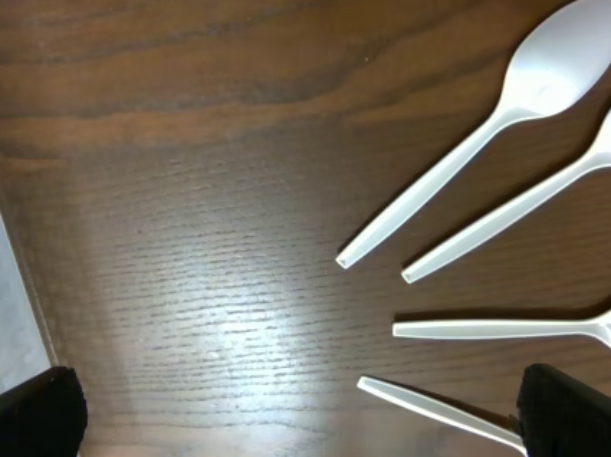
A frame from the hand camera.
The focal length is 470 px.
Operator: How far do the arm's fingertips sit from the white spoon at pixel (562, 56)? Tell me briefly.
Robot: The white spoon at pixel (562, 56) is located 192 mm from the end effector's fingertips.
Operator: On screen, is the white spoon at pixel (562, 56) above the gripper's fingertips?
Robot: Yes.
